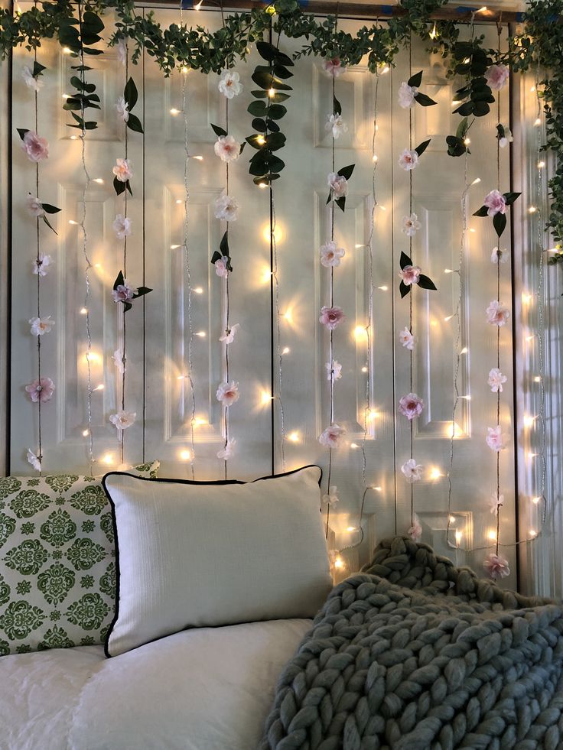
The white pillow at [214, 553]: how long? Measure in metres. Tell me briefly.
I'd put the white pillow at [214, 553] at 0.49 meters.
